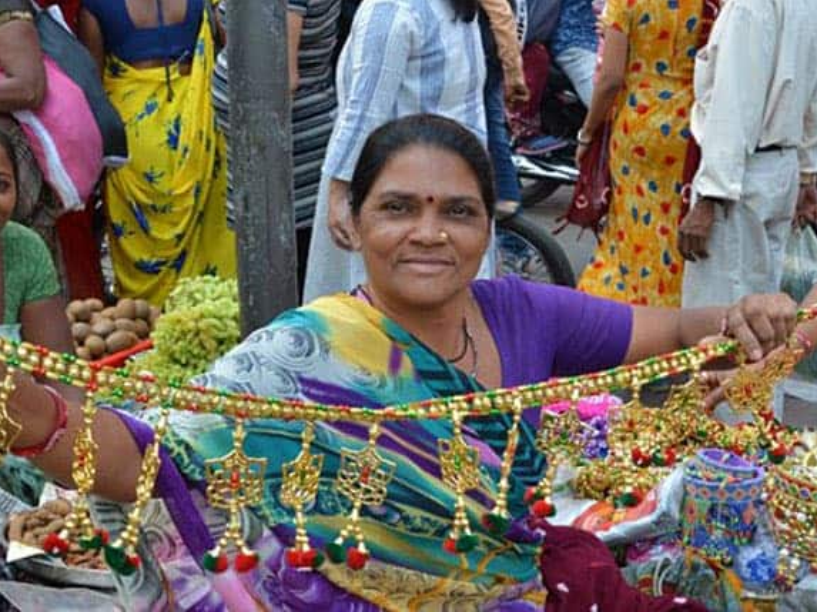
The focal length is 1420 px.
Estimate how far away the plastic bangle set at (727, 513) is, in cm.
279.9
